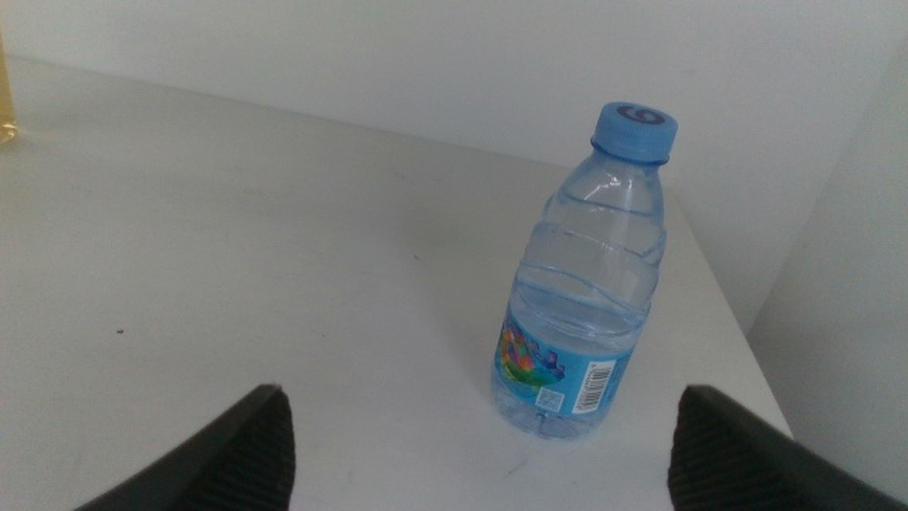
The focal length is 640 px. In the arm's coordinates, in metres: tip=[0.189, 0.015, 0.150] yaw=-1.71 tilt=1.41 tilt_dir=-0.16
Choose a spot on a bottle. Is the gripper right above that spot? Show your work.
Bottle: at (588, 271)
Where the gripper would land: below the image
Offset right in the image ≈ 0.056 m
Offset up in the image ≈ 0.140 m
Image right, in the arm's axes = (cos(yaw), sin(yaw)) = (cos(-1.71), sin(-1.71)) = (-0.139, -0.990)
Image up, in the arm's axes = (-sin(yaw), cos(yaw)) = (0.990, -0.139)
Move = offset right * image right + offset up * image up = 0.056 * (-0.139, -0.990) + 0.140 * (0.990, -0.139) = (0.131, -0.075) m
New position = tip + move = (0.189, 0.015) + (0.131, -0.075) = (0.320, -0.060) m
Distance to move = sqrt(0.131^2 + (-0.075)^2) = 0.151 m
Lined up (within 0.02 m)? 0.151 >= 0.02, so no
